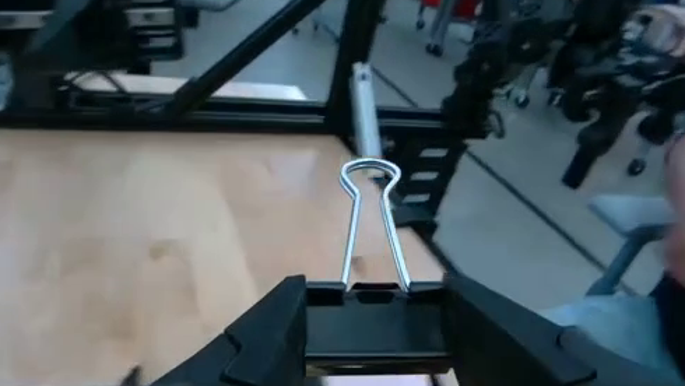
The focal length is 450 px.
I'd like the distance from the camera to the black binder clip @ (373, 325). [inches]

3.9 inches

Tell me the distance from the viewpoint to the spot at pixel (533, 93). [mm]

4156 millimetres

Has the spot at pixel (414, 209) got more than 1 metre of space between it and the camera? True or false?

false

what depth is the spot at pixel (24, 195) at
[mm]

391 millimetres

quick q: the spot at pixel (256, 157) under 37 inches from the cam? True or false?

true

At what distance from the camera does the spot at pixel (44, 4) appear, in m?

0.276 metres

